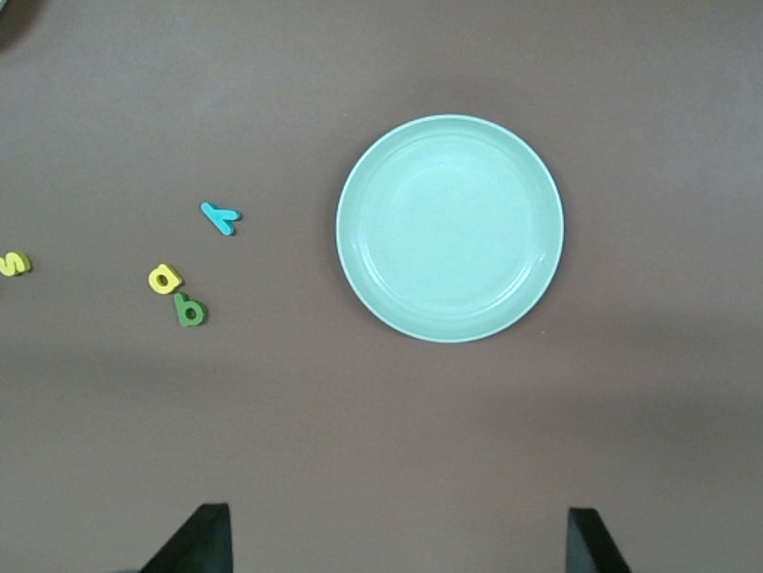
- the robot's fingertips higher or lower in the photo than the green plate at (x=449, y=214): Lower.
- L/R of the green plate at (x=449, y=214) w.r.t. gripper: Right.
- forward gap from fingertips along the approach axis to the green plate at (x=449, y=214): 366 mm.
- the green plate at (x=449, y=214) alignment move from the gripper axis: Right by 21 mm / up by 106 mm.
